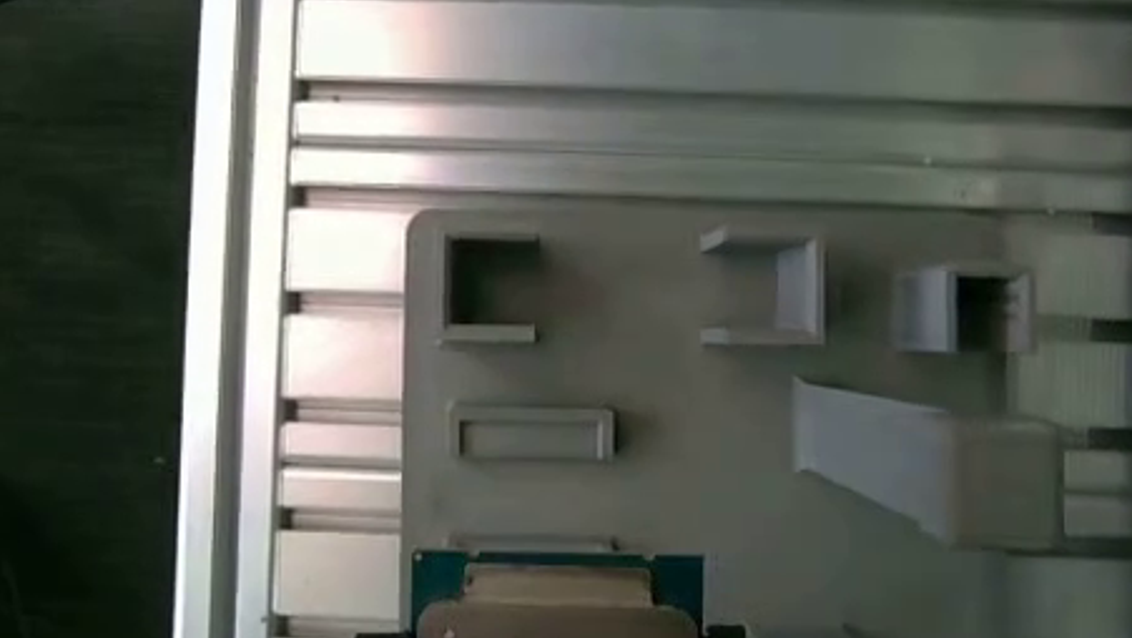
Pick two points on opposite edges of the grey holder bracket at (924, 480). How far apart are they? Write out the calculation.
Actual size ~ 2.8 cm
Endpoints: (916, 527), (936, 411)
Apparent size = sqrt((936 - 916)**2 + (527 - 411)**2) = 118 px
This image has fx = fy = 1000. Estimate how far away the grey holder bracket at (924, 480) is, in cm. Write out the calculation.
Distance from the camera = focal length * actual size / apparent size = 1000 * 2.8 / 118 = 23.7 cm
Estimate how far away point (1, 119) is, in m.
1.25
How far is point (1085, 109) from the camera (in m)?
0.37
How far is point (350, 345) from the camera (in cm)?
37.2
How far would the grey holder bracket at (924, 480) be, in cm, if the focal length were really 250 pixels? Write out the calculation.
Distance from the camera = focal length * actual size / apparent size = 250 * 2.8 / 118 = 5.9 cm
